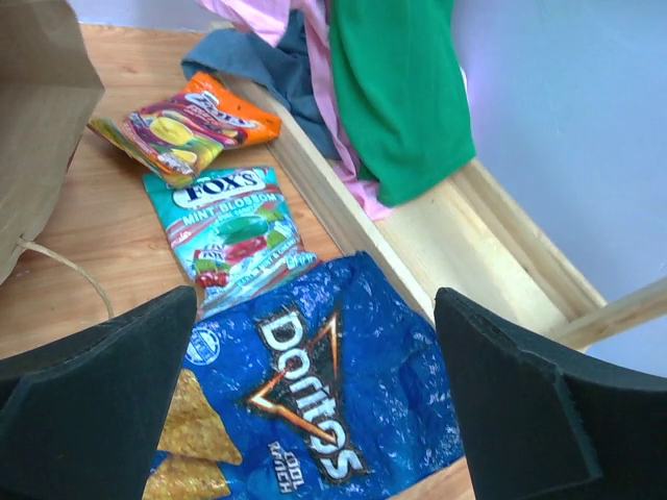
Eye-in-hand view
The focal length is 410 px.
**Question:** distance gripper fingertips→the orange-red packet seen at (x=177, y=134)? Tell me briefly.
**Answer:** The gap from the gripper tips to the orange-red packet seen at (x=177, y=134) is around 32.8cm.

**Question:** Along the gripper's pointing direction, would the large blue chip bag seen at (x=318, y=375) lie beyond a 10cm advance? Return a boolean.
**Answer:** false

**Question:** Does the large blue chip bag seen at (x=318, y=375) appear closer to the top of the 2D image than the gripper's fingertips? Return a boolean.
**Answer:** False.

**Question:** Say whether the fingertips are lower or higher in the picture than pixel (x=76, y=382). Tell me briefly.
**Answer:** The fingertips are higher in the picture.

